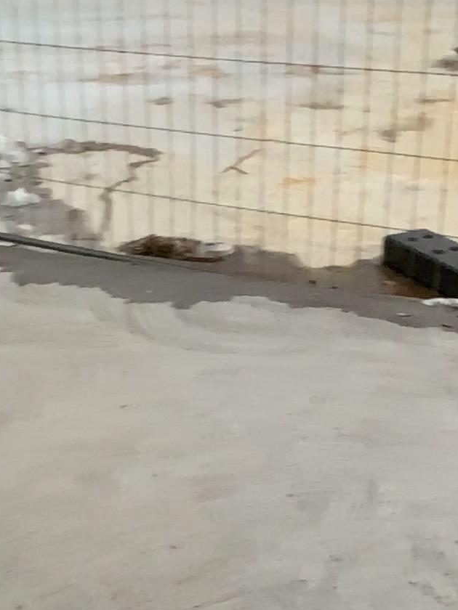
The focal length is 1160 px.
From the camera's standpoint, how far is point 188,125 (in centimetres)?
464

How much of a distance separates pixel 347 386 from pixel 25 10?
7.56 feet

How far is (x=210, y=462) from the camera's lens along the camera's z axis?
3.04m

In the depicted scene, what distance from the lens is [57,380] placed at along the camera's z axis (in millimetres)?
3644

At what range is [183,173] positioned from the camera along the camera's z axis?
4.73m

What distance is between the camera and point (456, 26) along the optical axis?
400 cm

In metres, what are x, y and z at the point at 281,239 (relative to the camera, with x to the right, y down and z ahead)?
(0.21, -0.26, 4.65)

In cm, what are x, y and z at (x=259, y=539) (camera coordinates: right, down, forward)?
(7, 54, 264)

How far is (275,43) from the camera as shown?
435cm

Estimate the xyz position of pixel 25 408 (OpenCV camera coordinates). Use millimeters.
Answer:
(-610, 310, 3446)

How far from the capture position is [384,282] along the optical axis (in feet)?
14.5

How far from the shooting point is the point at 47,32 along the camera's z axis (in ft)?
15.8

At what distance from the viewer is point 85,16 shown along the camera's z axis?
472 centimetres
